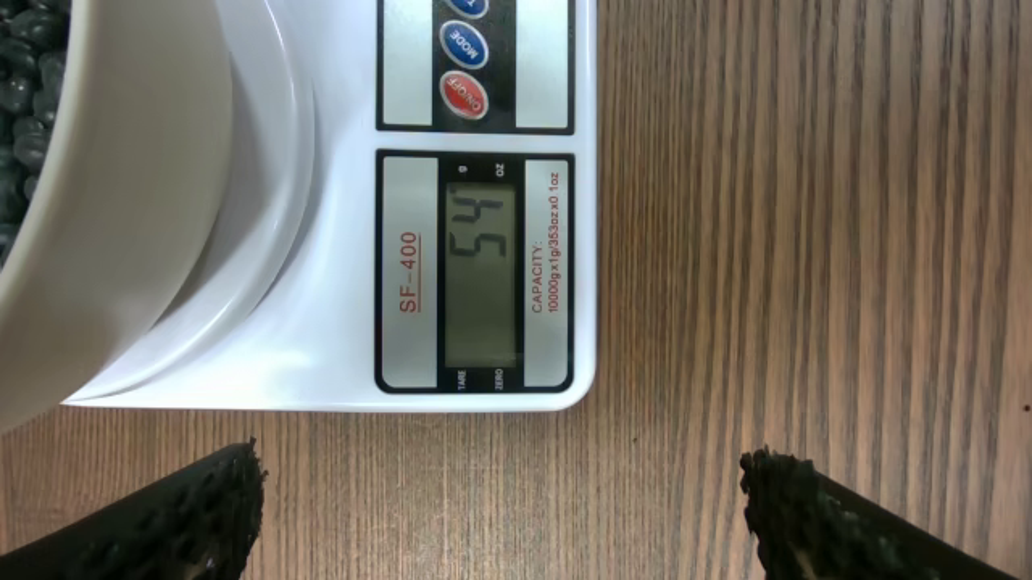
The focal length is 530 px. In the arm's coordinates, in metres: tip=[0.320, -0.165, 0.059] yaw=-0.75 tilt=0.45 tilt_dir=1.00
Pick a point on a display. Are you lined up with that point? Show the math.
Display: pixel (481, 248)
Going straight down, the gripper lands at: (530, 408)
Offset right in the picture ~ -0.015 m
Offset up in the picture ~ 0.045 m
Picture right, in the arm's axes = (cos(yaw), sin(yaw)) = (cos(-0.75), sin(-0.75)) = (0.732, -0.682)
Picture up, in the arm's axes = (-sin(yaw), cos(yaw)) = (0.682, 0.732)
Move = offset right * picture right + offset up * picture up = -0.015 * (0.732, -0.682) + 0.045 * (0.682, 0.732) = (0.020, 0.043) m
Goal = tip + move = (0.320, -0.165) + (0.020, 0.043) = (0.340, -0.122) m
Length of the move = sqrt(0.020**2 + 0.043**2) = 0.047 m
Lined up (within 0.02 m)? 0.047 >= 0.02, so no
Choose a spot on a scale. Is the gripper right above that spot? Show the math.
Scale: pixel (389, 292)
Going straight down, the gripper lands at: (530, 408)
Offset right in the picture ~ -0.039 m
Offset up in the picture ~ 0.033 m
Picture right, in the arm's axes = (cos(yaw), sin(yaw)) = (cos(-0.75), sin(-0.75)) = (0.732, -0.682)
Picture up, in the arm's axes = (-sin(yaw), cos(yaw)) = (0.682, 0.732)
Move = offset right * picture right + offset up * picture up = -0.039 * (0.732, -0.682) + 0.033 * (0.682, 0.732) = (-0.006, 0.051) m
Goal = tip + move = (0.320, -0.165) + (-0.006, 0.051) = (0.314, -0.114) m
Length of the move = sqrt((-0.006)**2 + 0.051**2) = 0.051 m
Lined up (within 0.02 m)? 0.051 >= 0.02, so no
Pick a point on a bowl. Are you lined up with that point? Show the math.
Bowl: pixel (131, 187)
Going straight down, the gripper lands at: (530, 408)
Offset right in the picture ~ -0.057 m
Offset up in the picture ~ 0.049 m
Picture right, in the arm's axes = (cos(yaw), sin(yaw)) = (cos(-0.75), sin(-0.75)) = (0.732, -0.682)
Picture up, in the arm's axes = (-sin(yaw), cos(yaw)) = (0.682, 0.732)
Move = offset right * picture right + offset up * picture up = -0.057 * (0.732, -0.682) + 0.049 * (0.682, 0.732) = (-0.008, 0.075) m
Goal = tip + move = (0.320, -0.165) + (-0.008, 0.075) = (0.312, -0.090) m
Length of the move = sqrt((-0.008)**2 + 0.075**2) = 0.075 m
Lined up (within 0.02 m)? 0.075 >= 0.02, so no
